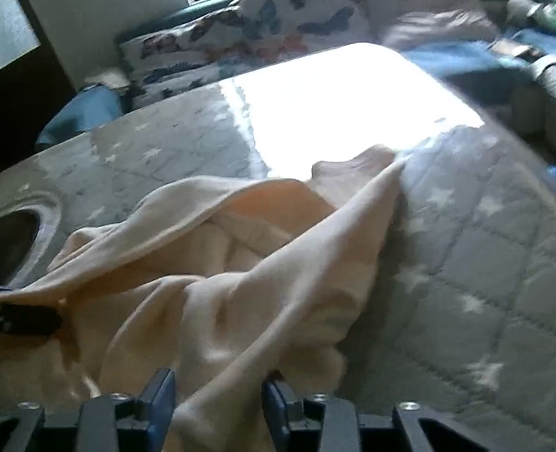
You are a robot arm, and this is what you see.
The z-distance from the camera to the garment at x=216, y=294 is 17cm.
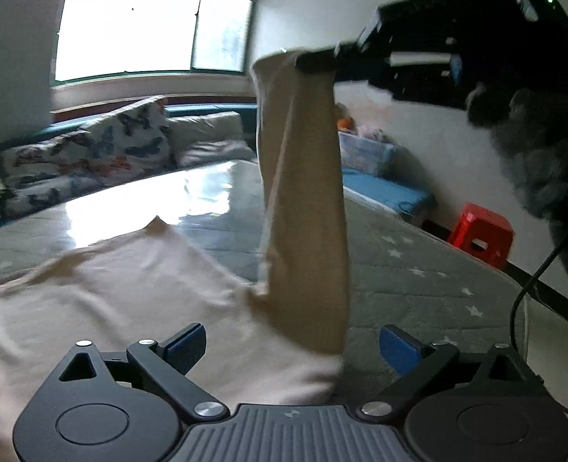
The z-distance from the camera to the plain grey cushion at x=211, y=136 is 196cm.
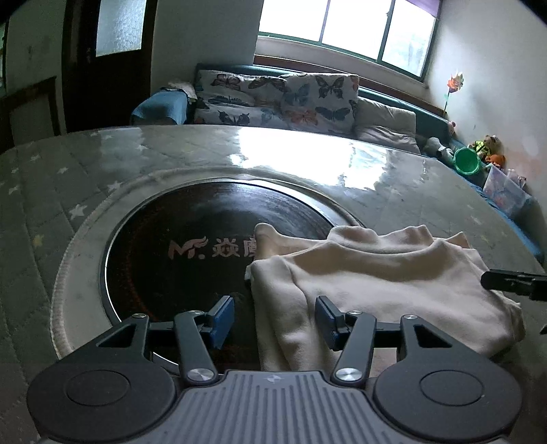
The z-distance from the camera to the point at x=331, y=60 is 204cm.
